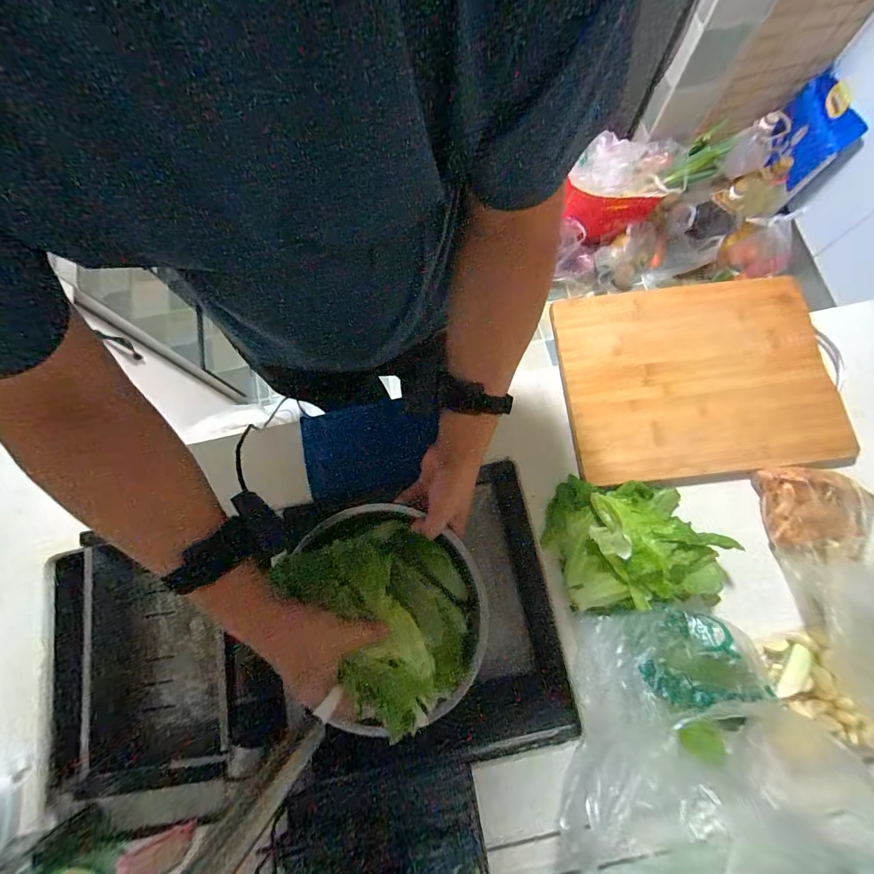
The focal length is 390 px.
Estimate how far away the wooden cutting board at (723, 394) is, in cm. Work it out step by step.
Endpoints: (563, 398), (827, 368)
Physical size ~ 39.9 cm
Size in the image = sqrt((827 - 563)**2 + (398 - 368)**2) = 266 px
Distance from the camera = focal length * physical size / size in the image = 390 * 39.9 / 266 = 58.5 cm
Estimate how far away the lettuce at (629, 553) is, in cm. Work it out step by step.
Endpoints: (540, 544), (740, 544)
Physical size ~ 26.2 cm
Size in the image = 740 - 540 = 200 px
Distance from the camera = focal length * physical size / size in the image = 390 * 26.2 / 200 = 51.1 cm
